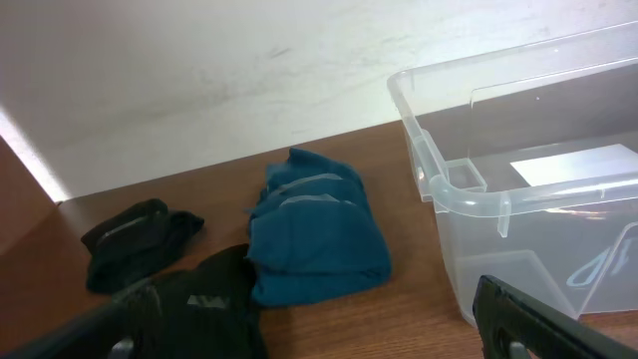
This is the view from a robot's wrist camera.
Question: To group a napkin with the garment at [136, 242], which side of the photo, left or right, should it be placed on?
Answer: left

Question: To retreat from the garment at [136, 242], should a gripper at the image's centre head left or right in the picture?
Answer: right

